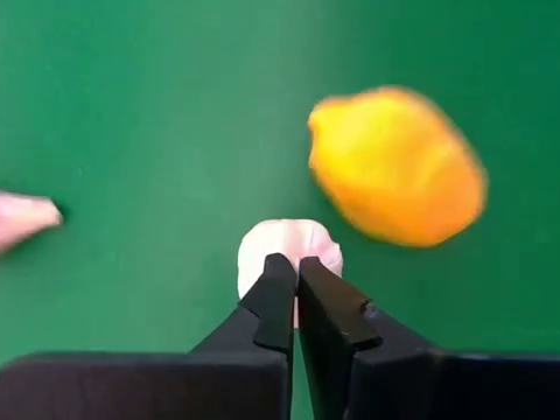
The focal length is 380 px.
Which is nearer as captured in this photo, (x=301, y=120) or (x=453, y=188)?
(x=453, y=188)

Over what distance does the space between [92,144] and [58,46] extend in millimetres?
56

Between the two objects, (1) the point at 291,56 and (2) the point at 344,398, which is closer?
(2) the point at 344,398

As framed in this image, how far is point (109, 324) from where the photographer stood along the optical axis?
175 millimetres

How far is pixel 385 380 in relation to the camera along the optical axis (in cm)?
5.0

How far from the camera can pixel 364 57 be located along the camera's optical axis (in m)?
0.178

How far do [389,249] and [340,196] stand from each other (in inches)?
1.84

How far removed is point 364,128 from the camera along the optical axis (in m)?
0.132

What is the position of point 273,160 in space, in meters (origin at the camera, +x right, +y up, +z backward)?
(-0.003, 0.023, -0.177)

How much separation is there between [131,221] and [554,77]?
204 mm

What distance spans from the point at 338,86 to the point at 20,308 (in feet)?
0.616

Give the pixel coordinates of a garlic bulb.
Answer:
(287, 247)

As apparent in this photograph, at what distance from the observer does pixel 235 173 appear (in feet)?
0.581

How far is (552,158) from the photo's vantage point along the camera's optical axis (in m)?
0.170

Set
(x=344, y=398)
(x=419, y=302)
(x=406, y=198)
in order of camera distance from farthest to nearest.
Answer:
(x=419, y=302)
(x=406, y=198)
(x=344, y=398)

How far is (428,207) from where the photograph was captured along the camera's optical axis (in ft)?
0.438

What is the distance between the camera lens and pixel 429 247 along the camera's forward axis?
0.170m

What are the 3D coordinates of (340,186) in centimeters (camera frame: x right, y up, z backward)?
(2.1, 0.8, -13.6)

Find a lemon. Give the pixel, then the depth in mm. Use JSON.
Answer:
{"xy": [396, 165], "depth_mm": 129}
